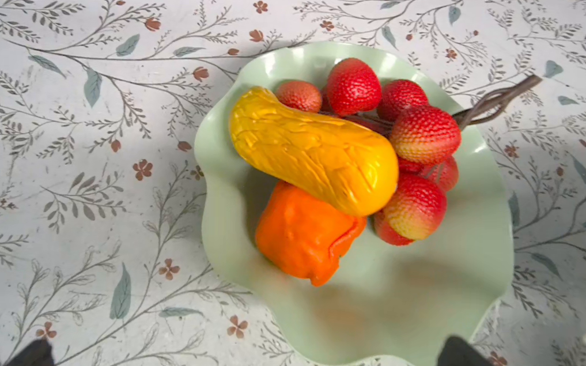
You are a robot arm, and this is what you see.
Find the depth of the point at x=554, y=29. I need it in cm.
49.0 cm.

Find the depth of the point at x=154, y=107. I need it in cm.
33.1 cm.

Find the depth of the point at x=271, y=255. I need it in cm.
26.5 cm.

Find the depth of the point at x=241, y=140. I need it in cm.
25.3 cm.

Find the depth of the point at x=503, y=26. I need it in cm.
47.2 cm.

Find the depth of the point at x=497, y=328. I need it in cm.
33.2 cm.

